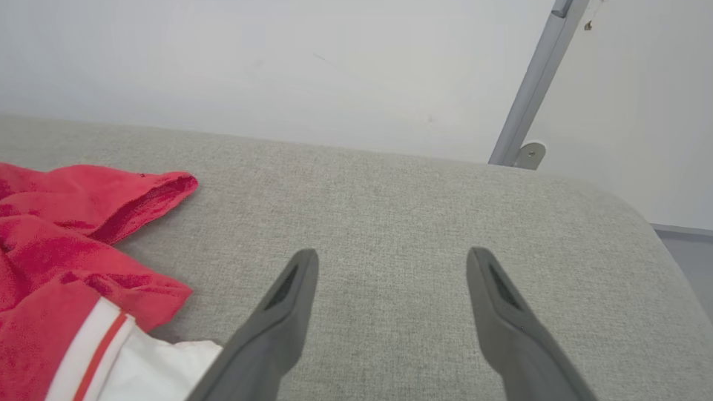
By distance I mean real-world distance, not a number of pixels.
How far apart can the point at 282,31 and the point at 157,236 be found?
0.27m

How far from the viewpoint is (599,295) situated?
26.0 cm

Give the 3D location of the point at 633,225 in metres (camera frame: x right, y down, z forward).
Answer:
(0.255, 0.023, 0.319)

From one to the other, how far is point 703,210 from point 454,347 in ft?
2.53

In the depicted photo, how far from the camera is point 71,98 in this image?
48.8 cm

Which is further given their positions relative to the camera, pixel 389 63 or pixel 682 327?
pixel 389 63

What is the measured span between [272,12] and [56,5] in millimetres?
235

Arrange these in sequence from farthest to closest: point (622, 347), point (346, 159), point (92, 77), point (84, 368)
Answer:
1. point (92, 77)
2. point (346, 159)
3. point (622, 347)
4. point (84, 368)

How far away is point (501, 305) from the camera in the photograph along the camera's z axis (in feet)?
0.27

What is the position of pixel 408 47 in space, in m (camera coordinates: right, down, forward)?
(0.060, -0.180, 0.423)

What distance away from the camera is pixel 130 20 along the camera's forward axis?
0.41 meters

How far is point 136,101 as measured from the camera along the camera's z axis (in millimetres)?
487

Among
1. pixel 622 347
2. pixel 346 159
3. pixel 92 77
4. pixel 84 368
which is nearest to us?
pixel 84 368

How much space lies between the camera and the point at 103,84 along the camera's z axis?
0.47 m

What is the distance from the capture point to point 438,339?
0.22 metres

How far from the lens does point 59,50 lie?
44.0cm

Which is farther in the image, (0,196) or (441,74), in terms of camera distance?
(441,74)

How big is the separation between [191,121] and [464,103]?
36.6cm

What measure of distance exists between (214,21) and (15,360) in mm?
369

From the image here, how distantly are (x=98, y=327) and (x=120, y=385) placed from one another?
27 mm

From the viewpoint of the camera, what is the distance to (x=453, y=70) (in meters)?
0.44

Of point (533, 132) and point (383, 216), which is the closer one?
point (383, 216)

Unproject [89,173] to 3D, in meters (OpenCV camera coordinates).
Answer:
(-0.181, -0.019, 0.257)
